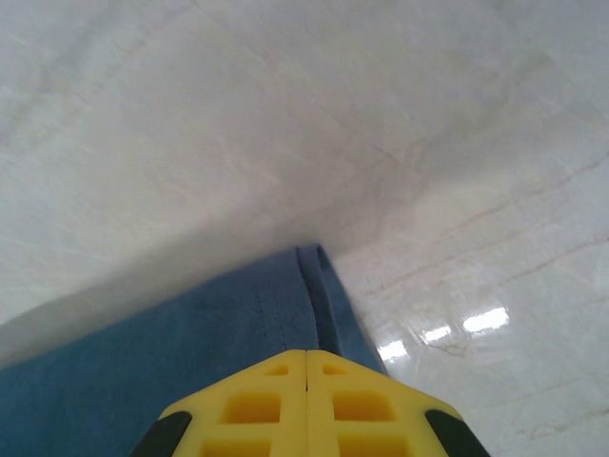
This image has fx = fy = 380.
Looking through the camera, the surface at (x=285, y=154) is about thirteen centimetres away.
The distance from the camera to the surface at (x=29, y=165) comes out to fourteen centimetres.
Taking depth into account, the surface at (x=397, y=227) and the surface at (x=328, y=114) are five centimetres apart.
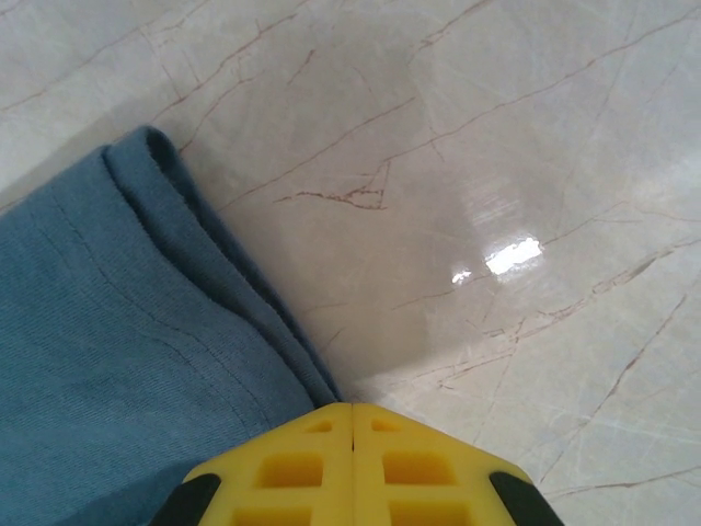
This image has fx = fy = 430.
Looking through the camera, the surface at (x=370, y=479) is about six centimetres away.
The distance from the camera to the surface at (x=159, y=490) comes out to eleven centimetres.
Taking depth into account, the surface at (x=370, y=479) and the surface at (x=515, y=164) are six centimetres apart.
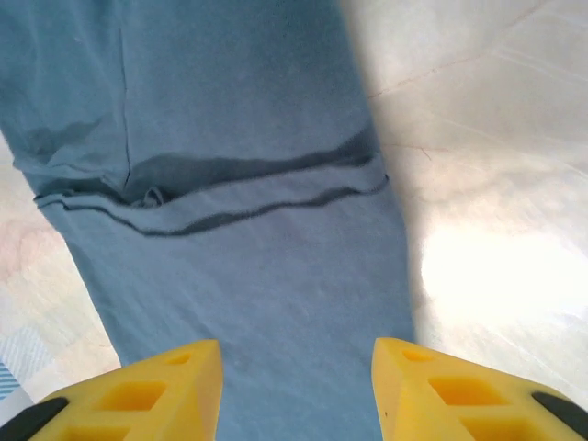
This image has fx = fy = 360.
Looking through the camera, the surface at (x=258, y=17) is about twelve centimetres away.
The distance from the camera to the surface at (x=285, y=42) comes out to twelve centimetres.
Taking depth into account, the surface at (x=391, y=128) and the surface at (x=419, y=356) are seven centimetres apart.
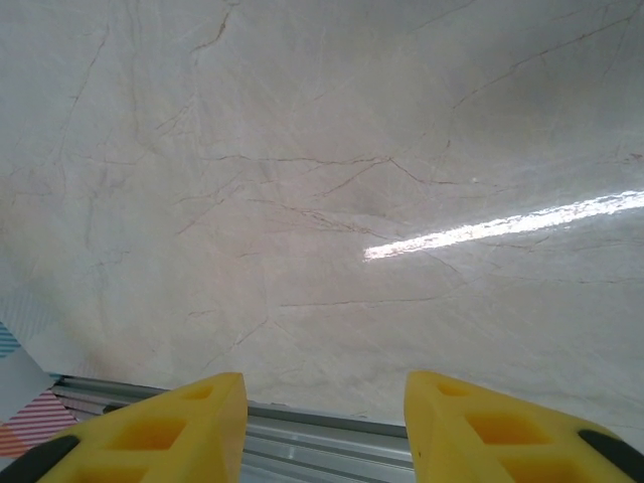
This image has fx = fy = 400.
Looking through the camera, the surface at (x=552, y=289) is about fifteen centimetres away.
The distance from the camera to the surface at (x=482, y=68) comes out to thirteen centimetres.
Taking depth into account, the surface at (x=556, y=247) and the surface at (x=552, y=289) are two centimetres apart.
